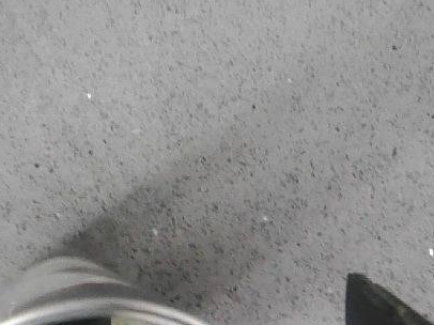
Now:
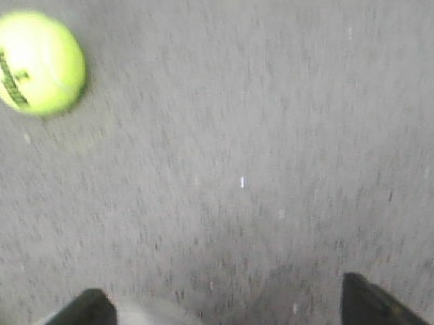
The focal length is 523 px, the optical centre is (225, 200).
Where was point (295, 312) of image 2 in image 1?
[155, 235]
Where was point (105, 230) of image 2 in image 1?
out of view
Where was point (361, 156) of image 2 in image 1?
[222, 63]
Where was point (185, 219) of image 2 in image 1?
[22, 140]
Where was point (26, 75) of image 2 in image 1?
out of view
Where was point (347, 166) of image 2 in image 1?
[207, 74]
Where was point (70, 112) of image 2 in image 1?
out of view
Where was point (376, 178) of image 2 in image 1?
[238, 86]
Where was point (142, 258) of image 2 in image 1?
out of view
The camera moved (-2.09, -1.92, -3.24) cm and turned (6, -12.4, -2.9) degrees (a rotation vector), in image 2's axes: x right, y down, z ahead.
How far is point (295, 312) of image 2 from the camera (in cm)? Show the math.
Same point in image 1: (155, 235)
Lens distortion: small
Without the rotation = (155, 235) rotated by (-6, 12.4, 2.9) degrees = (266, 290)
Parallax in x = 266 - 295 = -29 px
Pixels from centre = 266 - 225 = 41 px
Depth = (focal length * move right - pixels from centre * move ahead) / parallax = (523 * (-2.09) - 41 * (-3.24)) / (-29) = (-1093.07 - (-132.84)) / (-29) = -960.23 / (-29) = 33.1 cm
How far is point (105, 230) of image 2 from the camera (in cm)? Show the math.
Same point in image 1: out of view, so can't triangulate
Depth by eye ≈ 36.7 cm
